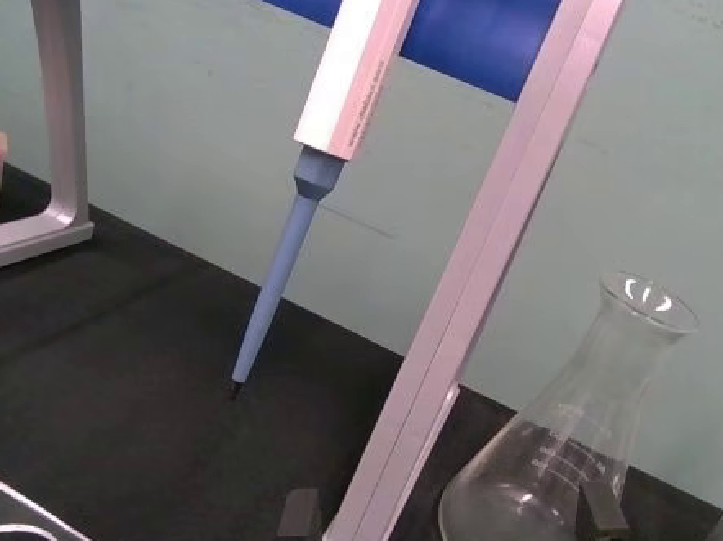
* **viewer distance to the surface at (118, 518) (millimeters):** 274
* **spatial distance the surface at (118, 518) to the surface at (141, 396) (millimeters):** 80
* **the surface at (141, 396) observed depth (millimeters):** 343
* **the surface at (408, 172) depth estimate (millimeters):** 686
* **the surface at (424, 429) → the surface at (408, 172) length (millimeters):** 461
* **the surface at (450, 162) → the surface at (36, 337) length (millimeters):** 430
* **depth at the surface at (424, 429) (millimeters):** 258
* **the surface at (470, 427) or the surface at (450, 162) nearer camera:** surface at (470, 427)
